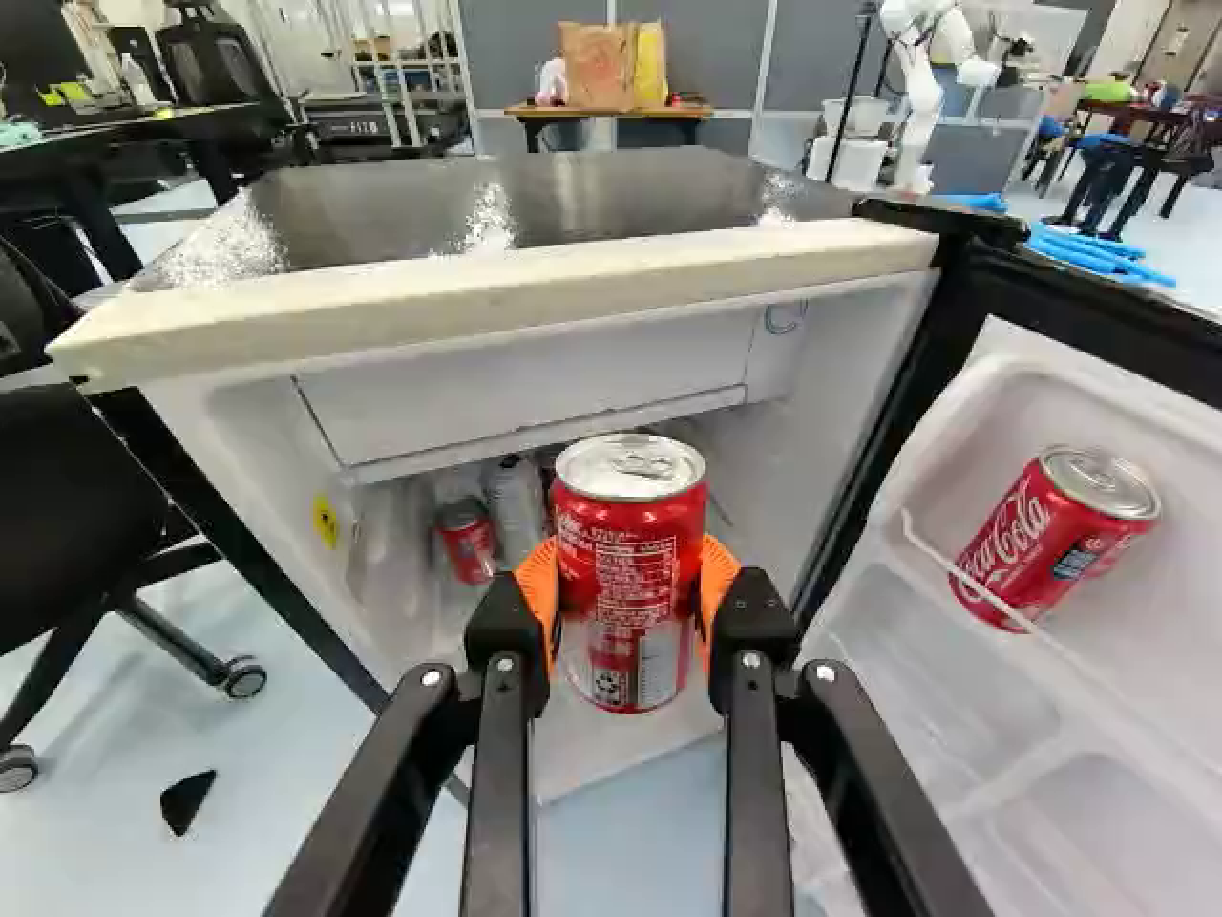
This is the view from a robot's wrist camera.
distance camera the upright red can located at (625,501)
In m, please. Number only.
0.144
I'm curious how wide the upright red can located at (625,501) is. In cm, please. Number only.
4.9
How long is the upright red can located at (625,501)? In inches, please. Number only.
4.3
